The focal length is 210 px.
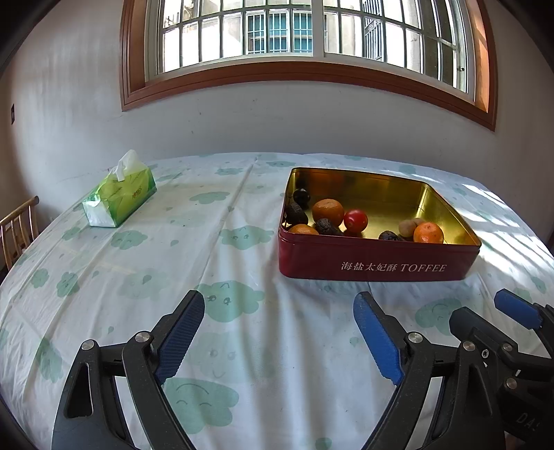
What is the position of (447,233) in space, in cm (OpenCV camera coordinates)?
(24.1, -0.2, 23.4)

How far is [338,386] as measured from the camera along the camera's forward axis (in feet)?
0.381

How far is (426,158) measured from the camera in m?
0.602

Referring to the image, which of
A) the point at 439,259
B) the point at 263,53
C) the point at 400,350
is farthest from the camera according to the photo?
the point at 263,53

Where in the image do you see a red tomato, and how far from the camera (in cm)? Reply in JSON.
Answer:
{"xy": [355, 220], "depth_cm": 24.4}

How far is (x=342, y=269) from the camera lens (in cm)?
18.8

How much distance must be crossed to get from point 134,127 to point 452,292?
1025 millimetres

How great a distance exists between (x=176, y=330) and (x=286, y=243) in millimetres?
120

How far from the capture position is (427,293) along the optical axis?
175 mm

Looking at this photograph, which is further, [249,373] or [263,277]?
[263,277]

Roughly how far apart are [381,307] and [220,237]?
0.643ft

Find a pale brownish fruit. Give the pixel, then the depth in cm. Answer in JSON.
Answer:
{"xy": [407, 228], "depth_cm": 24.0}

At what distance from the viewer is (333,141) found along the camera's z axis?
2.062 feet

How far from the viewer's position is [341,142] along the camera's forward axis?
62.8 centimetres

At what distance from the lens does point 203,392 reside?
11.2cm

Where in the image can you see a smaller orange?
(303, 229)

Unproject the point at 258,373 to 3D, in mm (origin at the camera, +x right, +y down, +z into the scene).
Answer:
(-14, 98, 127)

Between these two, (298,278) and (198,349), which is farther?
(298,278)

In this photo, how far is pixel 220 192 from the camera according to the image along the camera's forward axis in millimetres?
358

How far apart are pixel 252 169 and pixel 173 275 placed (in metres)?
0.314
